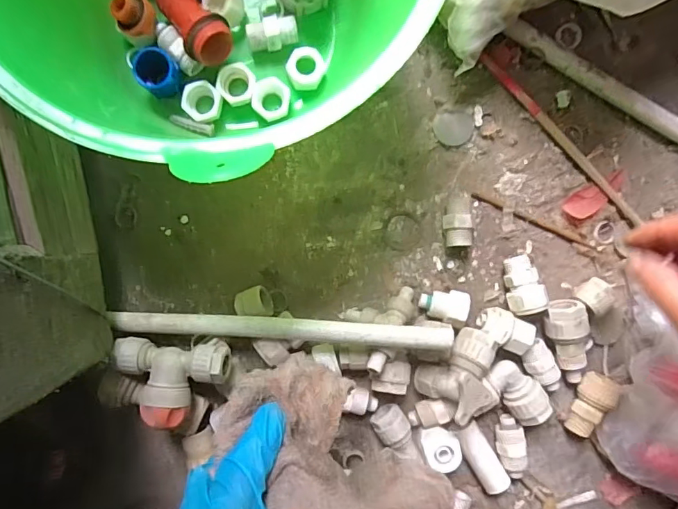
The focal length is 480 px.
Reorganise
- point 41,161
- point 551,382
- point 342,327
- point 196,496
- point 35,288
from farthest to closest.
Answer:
point 551,382, point 342,327, point 41,161, point 35,288, point 196,496

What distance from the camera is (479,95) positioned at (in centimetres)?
40.9

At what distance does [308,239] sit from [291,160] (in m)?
0.07

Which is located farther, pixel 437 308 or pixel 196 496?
pixel 437 308

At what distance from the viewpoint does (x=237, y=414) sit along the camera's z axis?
24.1 centimetres

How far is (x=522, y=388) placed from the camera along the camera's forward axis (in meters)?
0.40

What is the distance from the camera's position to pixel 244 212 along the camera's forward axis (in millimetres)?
399

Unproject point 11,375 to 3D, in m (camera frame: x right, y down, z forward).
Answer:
(-0.161, 0.059, 0.222)

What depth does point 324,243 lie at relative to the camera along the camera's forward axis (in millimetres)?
405

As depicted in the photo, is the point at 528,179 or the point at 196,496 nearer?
the point at 196,496

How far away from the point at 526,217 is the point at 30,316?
37.2 cm

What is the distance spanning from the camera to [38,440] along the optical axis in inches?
15.49

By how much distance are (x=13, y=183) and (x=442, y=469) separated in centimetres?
36.2

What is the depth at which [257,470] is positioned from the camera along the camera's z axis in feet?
0.70

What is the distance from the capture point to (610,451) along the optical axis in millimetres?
408

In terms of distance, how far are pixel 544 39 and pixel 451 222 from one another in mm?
162

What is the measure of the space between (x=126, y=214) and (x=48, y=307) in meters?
0.14

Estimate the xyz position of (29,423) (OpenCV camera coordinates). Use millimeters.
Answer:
(-263, 143, 385)

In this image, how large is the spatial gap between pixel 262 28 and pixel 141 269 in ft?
0.72

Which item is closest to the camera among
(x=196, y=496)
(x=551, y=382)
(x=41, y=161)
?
(x=196, y=496)

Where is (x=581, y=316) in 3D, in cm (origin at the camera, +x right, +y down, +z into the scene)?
(19.3, 5.0, 39.4)

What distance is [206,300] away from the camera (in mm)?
401
